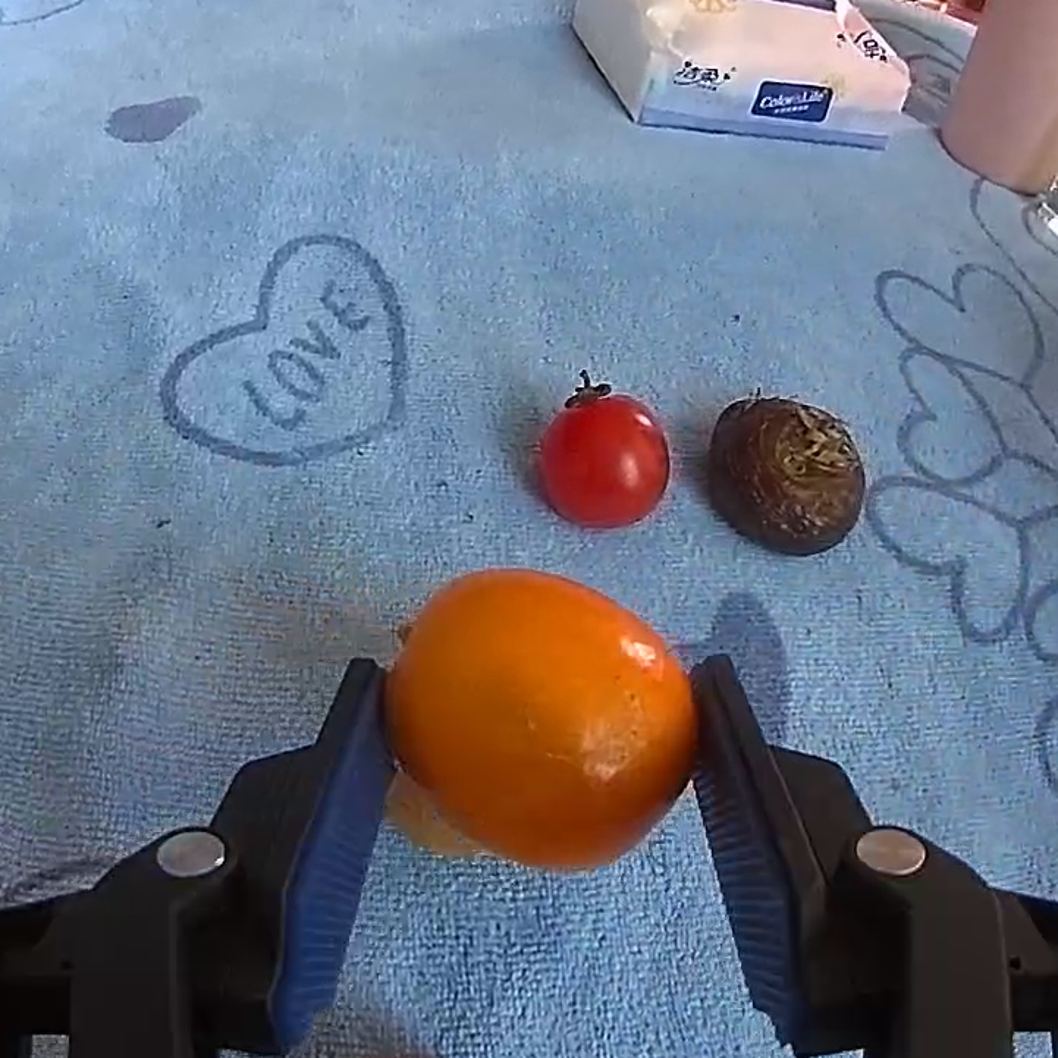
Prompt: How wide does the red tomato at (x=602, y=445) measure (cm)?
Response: 2.8 centimeters or so.

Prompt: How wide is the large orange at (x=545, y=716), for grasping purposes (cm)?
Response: Looks like 3.9 centimeters.

